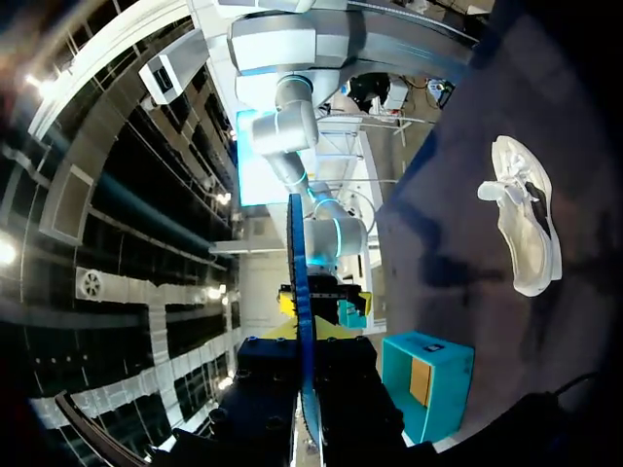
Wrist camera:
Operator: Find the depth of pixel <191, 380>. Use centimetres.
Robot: 411.3
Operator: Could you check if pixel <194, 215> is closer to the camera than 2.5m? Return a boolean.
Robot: False
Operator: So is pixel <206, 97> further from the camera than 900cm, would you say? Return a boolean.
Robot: False
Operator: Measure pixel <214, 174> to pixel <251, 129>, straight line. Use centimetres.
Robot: 650.5
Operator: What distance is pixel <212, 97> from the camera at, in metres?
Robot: 4.426
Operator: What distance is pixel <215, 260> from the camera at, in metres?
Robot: 6.335
